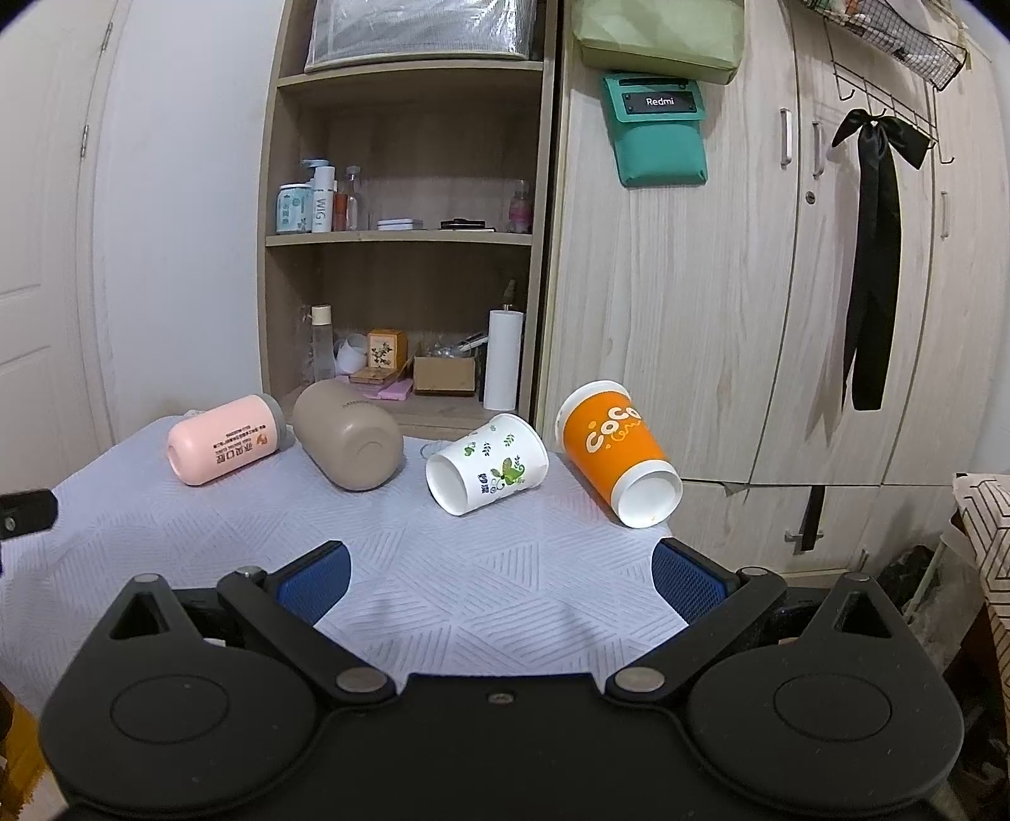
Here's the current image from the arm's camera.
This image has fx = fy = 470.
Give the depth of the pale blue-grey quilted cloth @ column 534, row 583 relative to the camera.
approximately 30.1 centimeters
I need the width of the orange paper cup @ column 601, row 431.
approximately 6.7 centimeters
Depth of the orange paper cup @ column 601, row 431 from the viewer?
approximately 40.1 centimeters
